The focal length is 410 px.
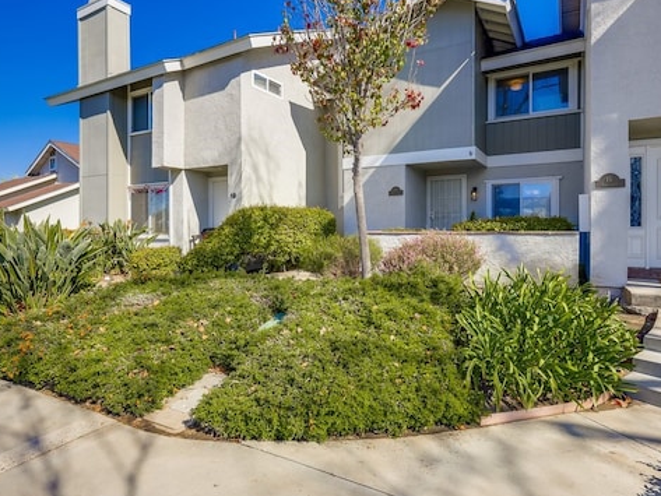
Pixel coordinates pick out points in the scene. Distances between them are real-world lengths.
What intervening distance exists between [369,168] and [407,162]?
1.13m

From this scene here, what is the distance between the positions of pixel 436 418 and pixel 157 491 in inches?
88.8

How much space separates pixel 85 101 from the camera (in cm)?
1546

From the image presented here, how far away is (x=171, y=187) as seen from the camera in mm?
13774

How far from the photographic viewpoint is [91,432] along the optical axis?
3.61 metres

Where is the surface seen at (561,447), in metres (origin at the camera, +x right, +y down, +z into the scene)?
(1.89, 1.63, 3.34)

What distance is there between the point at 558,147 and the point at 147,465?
11412 mm

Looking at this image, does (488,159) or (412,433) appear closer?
(412,433)

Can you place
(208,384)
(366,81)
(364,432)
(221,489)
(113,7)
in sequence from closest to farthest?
(221,489)
(364,432)
(208,384)
(366,81)
(113,7)

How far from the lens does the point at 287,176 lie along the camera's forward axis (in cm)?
1339

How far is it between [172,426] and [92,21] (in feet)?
58.8

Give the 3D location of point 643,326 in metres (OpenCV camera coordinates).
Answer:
(4.42, 1.09, 5.69)

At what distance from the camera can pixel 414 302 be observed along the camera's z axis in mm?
5152

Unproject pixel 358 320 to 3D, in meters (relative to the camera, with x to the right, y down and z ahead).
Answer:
(0.34, 0.87, 4.93)

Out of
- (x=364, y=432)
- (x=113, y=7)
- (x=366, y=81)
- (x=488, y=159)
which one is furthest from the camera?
(x=113, y=7)

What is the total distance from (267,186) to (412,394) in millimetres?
9958

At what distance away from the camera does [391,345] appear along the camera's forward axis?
4.32m

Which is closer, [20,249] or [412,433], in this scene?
[412,433]

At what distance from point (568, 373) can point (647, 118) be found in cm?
570

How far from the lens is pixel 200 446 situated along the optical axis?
11.1ft

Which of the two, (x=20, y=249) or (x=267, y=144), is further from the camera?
(x=267, y=144)

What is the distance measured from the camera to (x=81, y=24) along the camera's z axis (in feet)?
52.8

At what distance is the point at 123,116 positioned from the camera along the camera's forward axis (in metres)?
15.2
